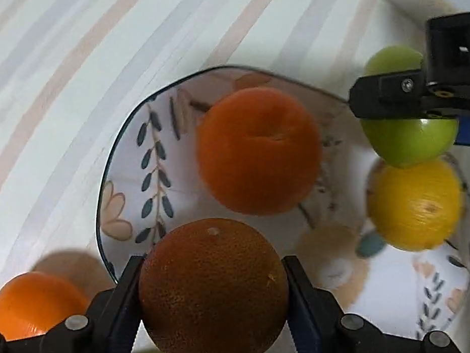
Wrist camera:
Sweeping across the picture rightward, which of the yellow fruit at (412, 206) or the orange at (258, 146) gets touched first? the orange
Which of the yellow fruit at (412, 206) or the orange at (258, 146) would a wiper moving downward from the image's top border reach sooner? the orange
Explaining to a person looking back at the camera: is the orange at (258, 146) on their right or left relative to the yellow fruit at (412, 206)? right
